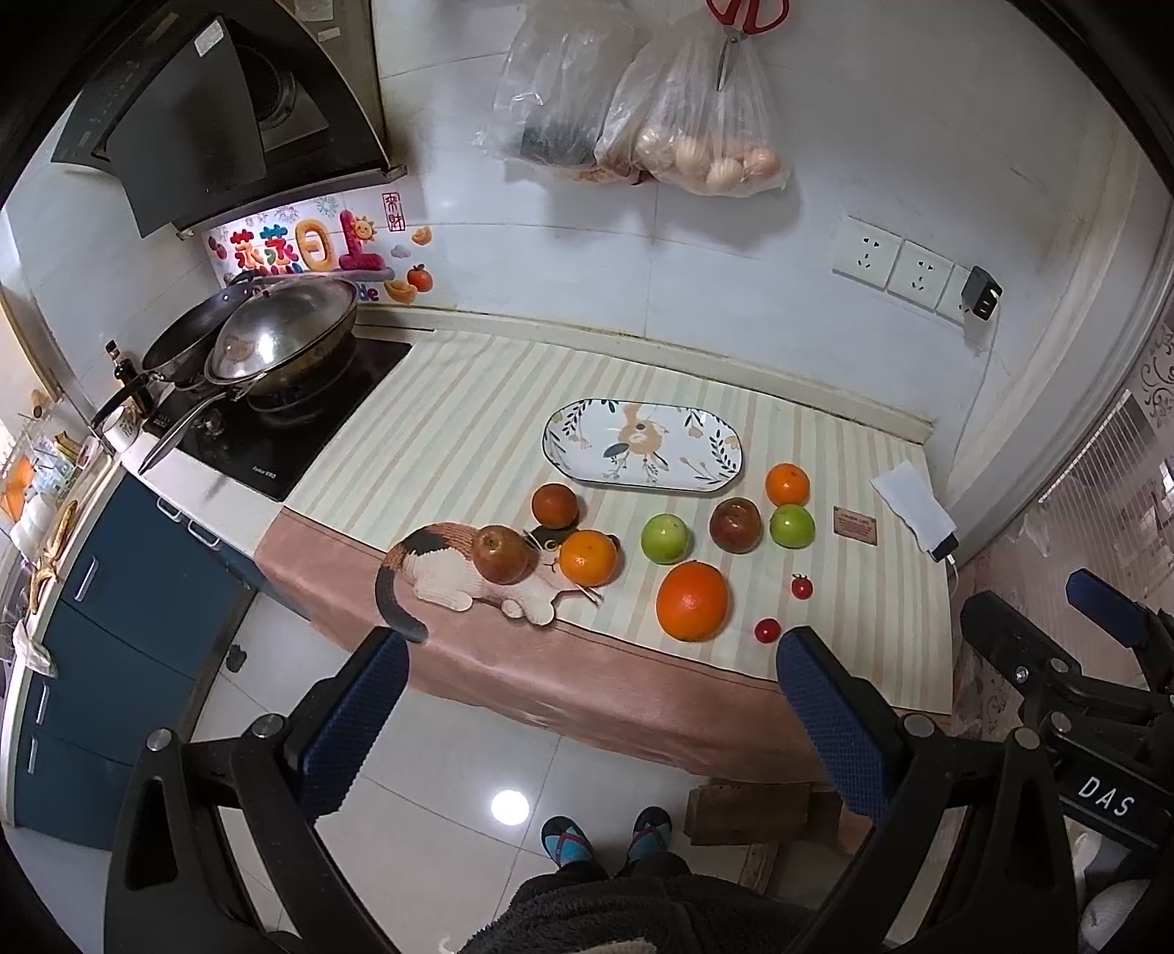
- From the image, estimate how long the plate really is. Use inches.
- 11 inches.
- Range to the plate? Use inches.
- 25 inches.
- Tell me how far into the scene the dark reddish fruit at (735, 525) sits, measured from the camera. Use inches.
- 20 inches.
- please estimate depth for the large orange at (789, 485)
Use inches.
- 22 inches.
- Straight-line distance, the plate at (596, 439) to the dark reddish fruit at (735, 525)? Use inches.
- 9 inches.
